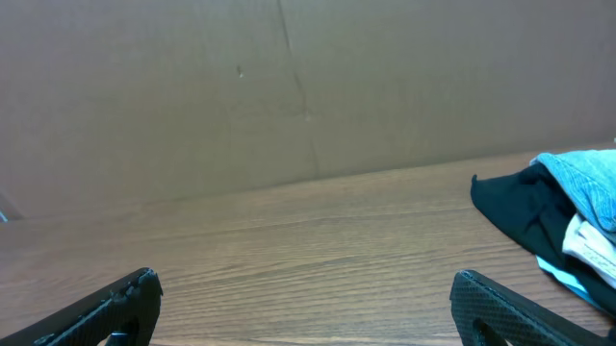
How far to the side of the end effector does the black cloth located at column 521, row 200 lie? In inches, please. right by 11
How far ahead of the fingertips is the black cloth, measured along the gripper's pointing direction? In inches, please. 12
